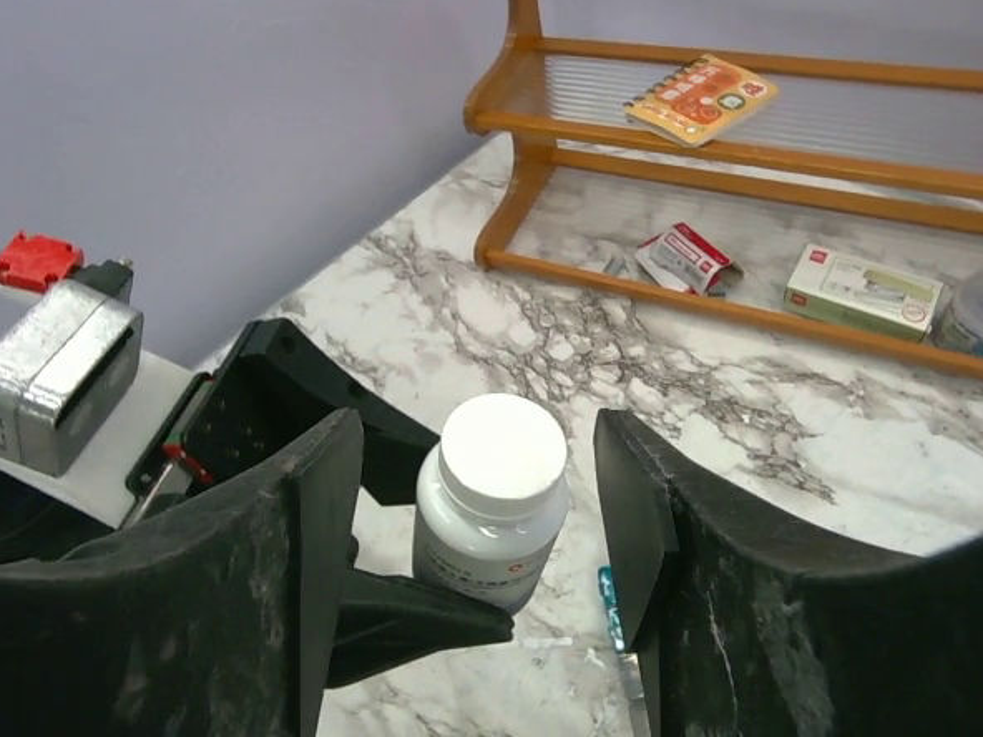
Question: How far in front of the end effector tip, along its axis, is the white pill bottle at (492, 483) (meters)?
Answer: 0.008

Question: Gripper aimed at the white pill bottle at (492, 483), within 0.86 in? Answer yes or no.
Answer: No

